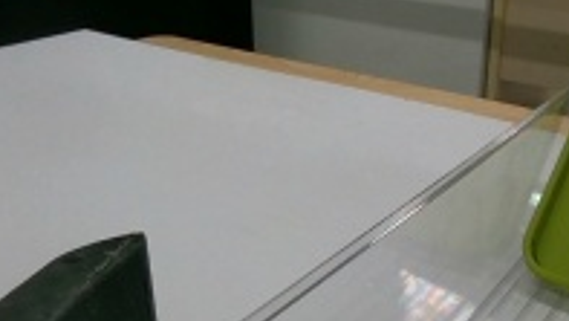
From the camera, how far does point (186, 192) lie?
35.8 centimetres

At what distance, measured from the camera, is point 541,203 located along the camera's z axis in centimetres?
25.8

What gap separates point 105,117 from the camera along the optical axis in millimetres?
481

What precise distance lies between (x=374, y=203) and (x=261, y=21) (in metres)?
1.681

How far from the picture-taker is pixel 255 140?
425 mm

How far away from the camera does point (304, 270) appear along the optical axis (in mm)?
279

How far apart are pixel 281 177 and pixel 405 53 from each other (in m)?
1.362

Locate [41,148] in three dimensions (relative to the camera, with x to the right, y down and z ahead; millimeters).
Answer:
(-150, -6, 428)

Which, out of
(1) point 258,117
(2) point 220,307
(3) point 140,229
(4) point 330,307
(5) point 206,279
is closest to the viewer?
(4) point 330,307

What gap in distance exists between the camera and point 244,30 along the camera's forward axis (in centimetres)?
175.5

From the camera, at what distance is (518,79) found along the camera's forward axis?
150.3cm

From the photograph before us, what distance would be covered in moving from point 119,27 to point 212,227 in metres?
1.400

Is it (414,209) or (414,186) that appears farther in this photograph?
(414,186)

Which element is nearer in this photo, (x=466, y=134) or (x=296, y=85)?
(x=466, y=134)

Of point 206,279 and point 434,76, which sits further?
point 434,76

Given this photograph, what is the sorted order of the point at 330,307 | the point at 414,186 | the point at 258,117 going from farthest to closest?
the point at 258,117, the point at 414,186, the point at 330,307

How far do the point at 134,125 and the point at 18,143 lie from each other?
0.071 meters

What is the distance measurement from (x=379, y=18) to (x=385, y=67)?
5.12 inches

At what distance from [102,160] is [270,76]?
0.638 feet

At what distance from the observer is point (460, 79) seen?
5.182ft

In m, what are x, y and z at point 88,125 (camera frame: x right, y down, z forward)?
(-0.132, -0.023, 0.465)

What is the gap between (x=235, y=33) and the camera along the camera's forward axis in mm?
1752

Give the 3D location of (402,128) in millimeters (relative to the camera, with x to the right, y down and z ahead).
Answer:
(83, -22, 432)
